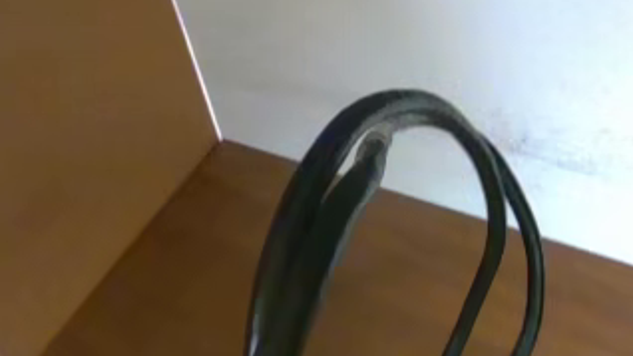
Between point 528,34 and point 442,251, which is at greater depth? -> point 442,251
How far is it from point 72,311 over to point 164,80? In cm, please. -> 30.4 cm
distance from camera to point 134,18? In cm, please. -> 73.2 cm
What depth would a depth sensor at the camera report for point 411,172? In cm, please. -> 78.9 cm
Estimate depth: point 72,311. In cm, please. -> 75.6 cm
